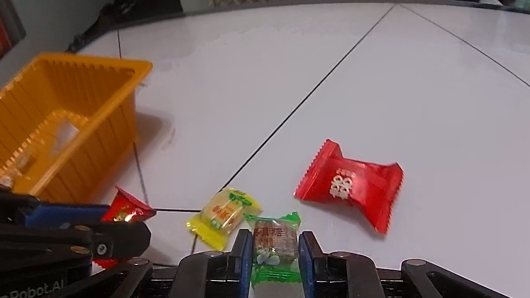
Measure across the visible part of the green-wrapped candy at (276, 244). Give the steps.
Actual size ≈ 2.7 cm
Edges: (276, 218), (276, 282)
Size in pixels = 282 - 218 = 64 px
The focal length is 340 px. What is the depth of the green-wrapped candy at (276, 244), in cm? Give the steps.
Distance from the camera = focal length × actual size / size in pixels = 340 × 2.7 / 64 = 14.3 cm
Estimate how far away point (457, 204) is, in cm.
21.6
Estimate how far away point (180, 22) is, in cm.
47.5
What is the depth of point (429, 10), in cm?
41.6
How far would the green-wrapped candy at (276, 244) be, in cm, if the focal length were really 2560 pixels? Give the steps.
Distance from the camera = focal length × actual size / size in pixels = 2560 × 2.7 / 64 = 108.0 cm
